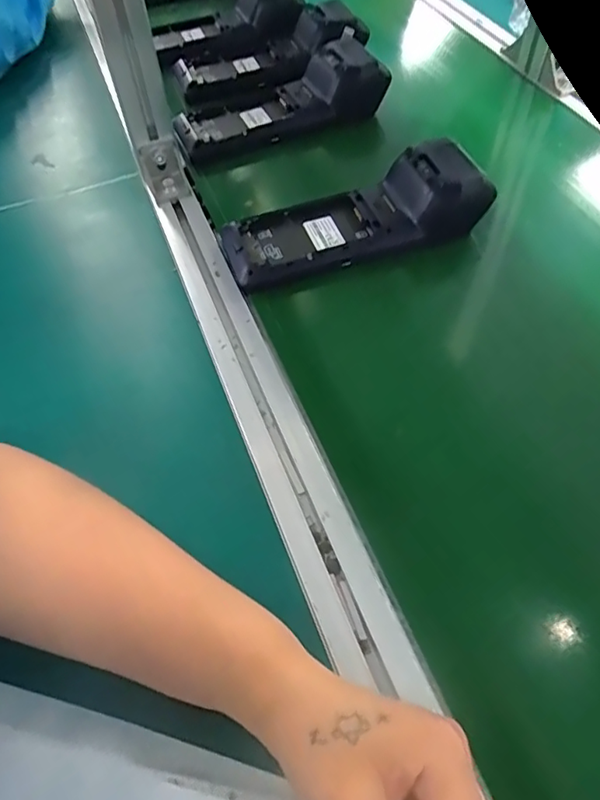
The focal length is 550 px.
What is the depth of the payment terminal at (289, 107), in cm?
56.0
